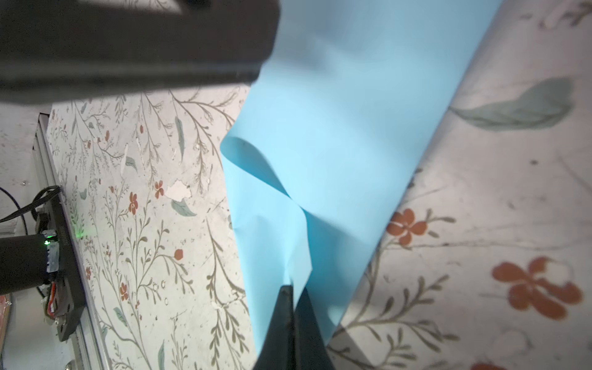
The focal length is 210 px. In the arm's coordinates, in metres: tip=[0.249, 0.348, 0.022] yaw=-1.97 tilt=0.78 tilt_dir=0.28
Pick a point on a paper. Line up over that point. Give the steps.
Paper: at (323, 145)
Spot straight below the gripper: (298, 293)
Offset right in the image ≈ 0.018 m
Offset up in the image ≈ 0.064 m
Image right, in the arm's axes = (cos(yaw), sin(yaw)) = (cos(-1.97), sin(-1.97)) = (-0.389, -0.921)
Image up, in the arm's axes = (-sin(yaw), cos(yaw)) = (0.921, -0.389)
Move = offset right × image right + offset up × image up = 0.018 × (-0.389, -0.921) + 0.064 × (0.921, -0.389) = (0.052, -0.041) m
Goal = tip + move = (0.249, 0.348) + (0.052, -0.041) = (0.301, 0.307) m
Distance to move = √(0.052² + (-0.041)²) = 0.066 m
Lined up already (within 0.02 m)? 0.066 ≥ 0.02, so no
